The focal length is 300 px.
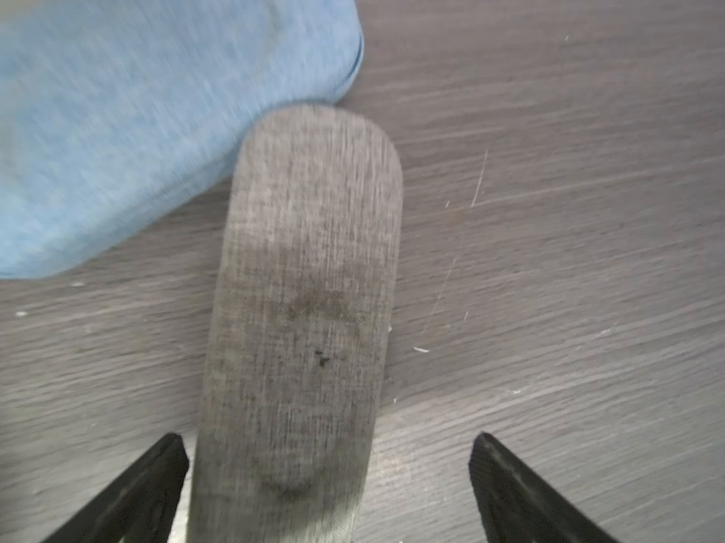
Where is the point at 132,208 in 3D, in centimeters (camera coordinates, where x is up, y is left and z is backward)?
(1.9, 7.4, -9.2)

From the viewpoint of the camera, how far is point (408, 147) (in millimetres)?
145

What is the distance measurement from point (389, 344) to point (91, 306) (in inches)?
4.76

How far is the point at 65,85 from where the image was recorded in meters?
0.079

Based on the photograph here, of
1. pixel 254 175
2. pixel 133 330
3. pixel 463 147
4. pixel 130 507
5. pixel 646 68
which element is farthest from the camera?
pixel 646 68

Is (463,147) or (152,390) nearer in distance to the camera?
(152,390)

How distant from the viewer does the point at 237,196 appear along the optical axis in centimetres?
9.0

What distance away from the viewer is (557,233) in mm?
161

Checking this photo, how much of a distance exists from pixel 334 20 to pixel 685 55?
0.210 metres

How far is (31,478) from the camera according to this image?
0.101 m

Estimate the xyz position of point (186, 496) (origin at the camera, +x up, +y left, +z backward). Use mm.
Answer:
(-77, 64, -105)

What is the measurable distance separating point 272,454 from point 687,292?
0.725ft

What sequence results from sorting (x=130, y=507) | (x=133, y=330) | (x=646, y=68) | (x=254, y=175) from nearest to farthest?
1. (x=130, y=507)
2. (x=254, y=175)
3. (x=133, y=330)
4. (x=646, y=68)

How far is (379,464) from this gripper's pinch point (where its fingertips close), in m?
0.050

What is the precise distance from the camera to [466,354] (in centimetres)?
14.6

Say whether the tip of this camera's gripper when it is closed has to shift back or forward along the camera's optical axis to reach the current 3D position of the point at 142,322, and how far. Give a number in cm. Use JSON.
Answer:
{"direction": "forward", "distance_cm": 1.9}

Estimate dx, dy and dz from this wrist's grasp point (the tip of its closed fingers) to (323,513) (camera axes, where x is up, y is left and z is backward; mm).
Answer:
(-17, 4, 4)

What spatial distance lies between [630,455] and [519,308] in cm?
9.1

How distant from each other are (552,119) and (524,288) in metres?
0.082

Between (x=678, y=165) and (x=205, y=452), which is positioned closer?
(x=205, y=452)

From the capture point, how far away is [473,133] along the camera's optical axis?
6.04 inches

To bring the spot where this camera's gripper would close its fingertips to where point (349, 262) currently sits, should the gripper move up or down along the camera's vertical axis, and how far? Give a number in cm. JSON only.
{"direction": "up", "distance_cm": 5.4}

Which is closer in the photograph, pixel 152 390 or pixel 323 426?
pixel 323 426

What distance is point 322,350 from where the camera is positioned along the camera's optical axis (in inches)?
3.65

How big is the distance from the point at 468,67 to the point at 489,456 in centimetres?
15.7

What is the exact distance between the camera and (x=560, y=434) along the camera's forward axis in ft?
0.509

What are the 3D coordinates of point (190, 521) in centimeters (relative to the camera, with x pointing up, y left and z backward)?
(-6.7, 5.0, -8.3)
